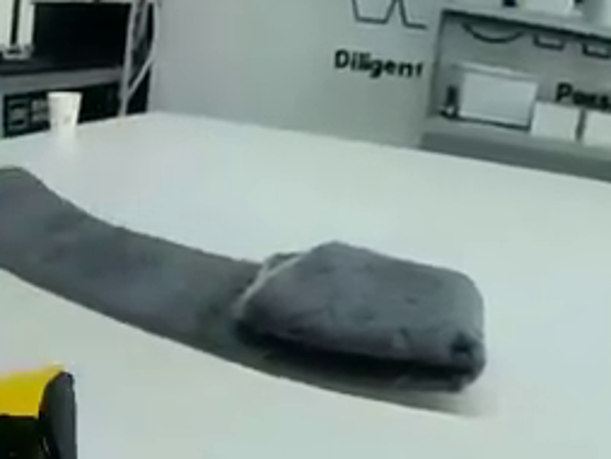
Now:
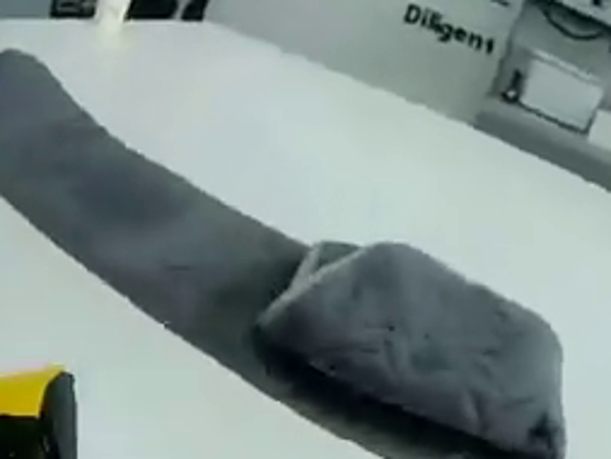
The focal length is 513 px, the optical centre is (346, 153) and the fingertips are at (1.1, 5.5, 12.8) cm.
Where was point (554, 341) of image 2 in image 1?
[469, 285]
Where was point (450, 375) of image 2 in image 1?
[381, 321]
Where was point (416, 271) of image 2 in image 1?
[345, 257]
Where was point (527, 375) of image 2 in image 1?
[445, 310]
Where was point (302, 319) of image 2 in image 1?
[263, 305]
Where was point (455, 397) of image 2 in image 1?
[387, 335]
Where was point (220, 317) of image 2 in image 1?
[210, 323]
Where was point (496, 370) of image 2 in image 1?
[418, 311]
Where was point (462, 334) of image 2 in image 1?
[388, 292]
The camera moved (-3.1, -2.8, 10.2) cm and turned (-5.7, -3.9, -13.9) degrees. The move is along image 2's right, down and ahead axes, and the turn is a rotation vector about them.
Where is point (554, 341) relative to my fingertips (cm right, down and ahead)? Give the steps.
Match in image 1: (469, 285)
Lens distortion: too large to triangulate
Depth by eye ≈ 28.7 cm
Right of the camera ≈ 13.0 cm
Down from the camera ≈ 11.8 cm
From the fingertips = (right, down, depth) − fingertips = (13.0, 11.8, 28.7) − (1.1, 5.5, 12.8) = (11.9, 6.3, 15.9) cm
Would closing now pinch that exact spot? no
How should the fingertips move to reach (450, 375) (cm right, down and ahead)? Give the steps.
Match in image 1: (381, 321)
Lens distortion: too large to triangulate
Depth by eye ≈ 24.0 cm
Right of the camera ≈ 5.3 cm
Down from the camera ≈ 11.3 cm
From the fingertips = (right, down, depth) − fingertips = (5.3, 11.3, 24.0) − (1.1, 5.5, 12.8) = (4.2, 5.8, 11.2) cm
Would closing now pinch that exact spot? no
